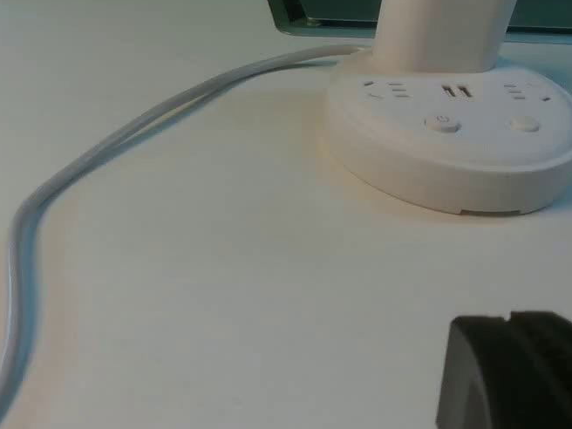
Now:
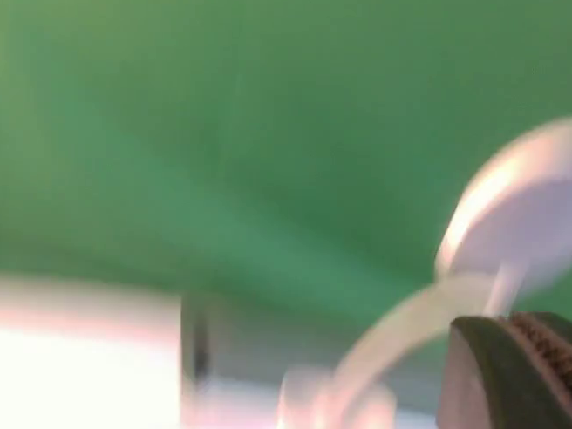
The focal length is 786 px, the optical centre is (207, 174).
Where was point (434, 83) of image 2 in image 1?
out of view
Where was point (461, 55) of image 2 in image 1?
out of view
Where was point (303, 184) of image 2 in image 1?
out of view
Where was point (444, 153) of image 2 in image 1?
out of view
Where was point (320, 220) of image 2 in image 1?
out of view
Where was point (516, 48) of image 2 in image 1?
out of view
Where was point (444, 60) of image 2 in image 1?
out of view
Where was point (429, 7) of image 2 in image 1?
out of view
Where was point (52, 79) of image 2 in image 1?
out of view
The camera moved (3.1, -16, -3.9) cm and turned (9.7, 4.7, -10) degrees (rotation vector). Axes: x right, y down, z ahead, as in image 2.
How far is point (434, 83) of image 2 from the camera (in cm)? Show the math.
In image 1: out of view, so can't triangulate
Depth: about 52.4 cm
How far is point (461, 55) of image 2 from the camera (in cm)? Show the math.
In image 1: out of view, so can't triangulate
Depth: about 51.5 cm
